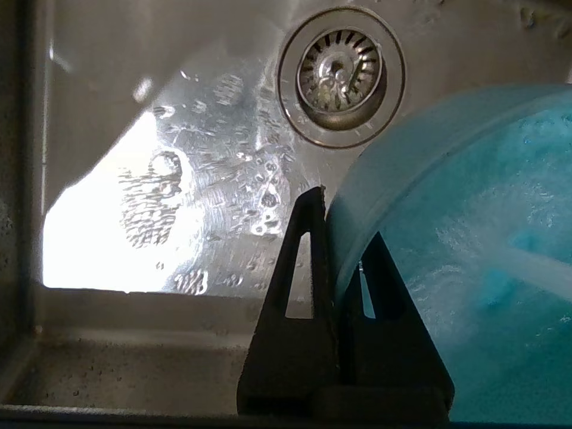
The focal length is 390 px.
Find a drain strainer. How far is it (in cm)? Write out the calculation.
Pixel: (342, 66)
Endpoints: (279, 78), (403, 78)
Apparent size = 403 − 279 = 124 px
Actual size ≈ 10.9 cm
Depth = focal length × actual size / apparent size = 390 × 10.9 / 124 = 34.3 cm
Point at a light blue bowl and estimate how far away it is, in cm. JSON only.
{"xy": [524, 167], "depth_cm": 14.5}
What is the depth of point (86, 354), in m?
0.329
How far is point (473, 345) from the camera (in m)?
0.171
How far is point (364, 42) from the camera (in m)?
0.321
